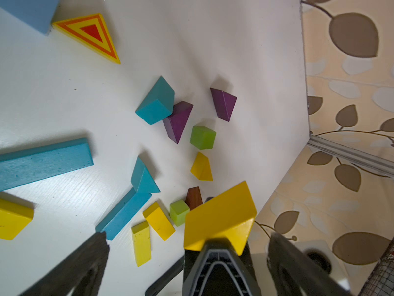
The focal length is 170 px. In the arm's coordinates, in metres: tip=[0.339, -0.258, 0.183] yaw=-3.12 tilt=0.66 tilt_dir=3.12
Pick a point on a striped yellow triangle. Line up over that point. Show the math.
Striped yellow triangle: at (91, 36)
Going straight down, the gripper lands at: (107, 138)
Offset right in the picture ≈ 0.002 m
Offset up in the picture ≈ 0.102 m
Picture right, in the arm's axes = (cos(yaw), sin(yaw)) = (cos(-3.12), sin(-3.12)) = (-1.000, -0.022)
Picture up, in the arm's axes = (-sin(yaw), cos(yaw)) = (0.022, -1.000)
Move = offset right × picture right + offset up × picture up = 0.002 × (-1.000, -0.022) + 0.102 × (0.022, -1.000) = (0.000, -0.102) m
New position = tip + move = (0.339, -0.258) + (0.000, -0.102) = (0.339, -0.360) m
Length of the move = √(0.000² + (-0.102)²) = 0.102 m
Lined up before moving (within 0.02 m)? 0.102 ≥ 0.02, so no
